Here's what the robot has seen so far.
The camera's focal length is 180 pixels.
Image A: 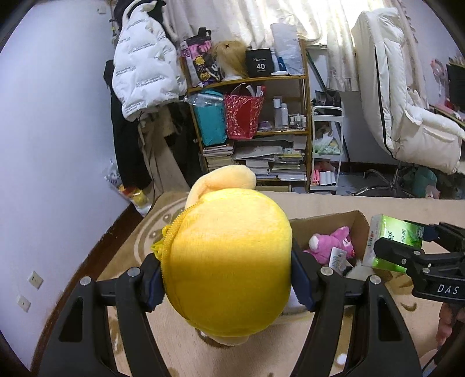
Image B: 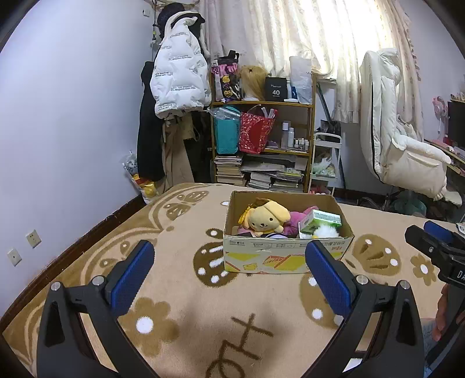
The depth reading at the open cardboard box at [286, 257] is 29.9 cm.
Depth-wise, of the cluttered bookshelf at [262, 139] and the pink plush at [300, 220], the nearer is the pink plush.
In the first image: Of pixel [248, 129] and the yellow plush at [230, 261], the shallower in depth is the yellow plush at [230, 261].
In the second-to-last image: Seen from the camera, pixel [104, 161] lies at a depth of 96.5 cm.
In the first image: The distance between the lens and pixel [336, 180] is 102.3 cm.
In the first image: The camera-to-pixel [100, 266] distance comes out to 88.5 cm.
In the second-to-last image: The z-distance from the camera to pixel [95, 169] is 90.2 cm.
